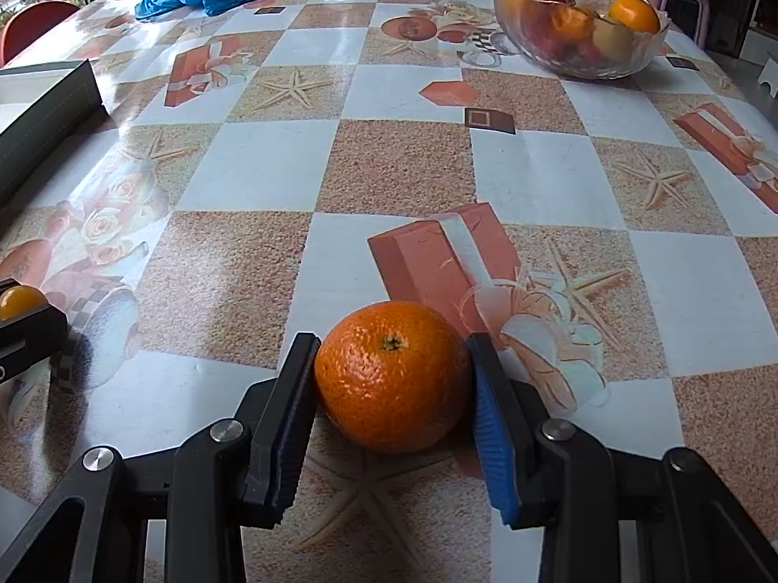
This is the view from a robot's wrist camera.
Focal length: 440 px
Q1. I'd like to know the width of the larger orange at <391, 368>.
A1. 3.5 centimetres

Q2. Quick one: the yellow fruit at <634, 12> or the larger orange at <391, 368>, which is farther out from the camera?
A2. the yellow fruit

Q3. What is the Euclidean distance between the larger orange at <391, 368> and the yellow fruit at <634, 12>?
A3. 26.2 centimetres

